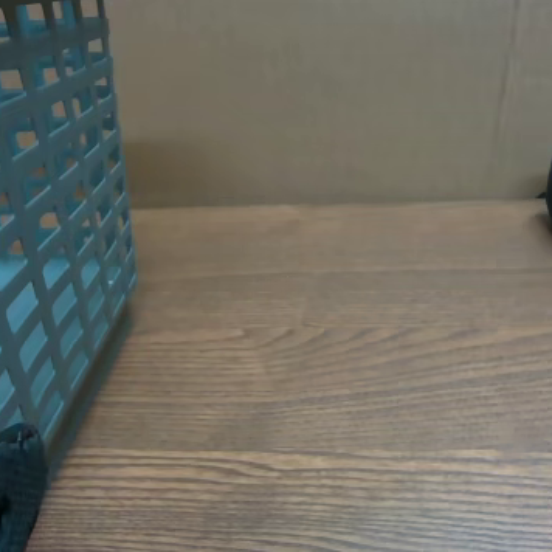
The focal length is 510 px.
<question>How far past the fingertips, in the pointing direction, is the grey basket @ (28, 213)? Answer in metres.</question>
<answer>0.146 metres.</answer>
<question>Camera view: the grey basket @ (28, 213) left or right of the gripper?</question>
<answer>Left.</answer>
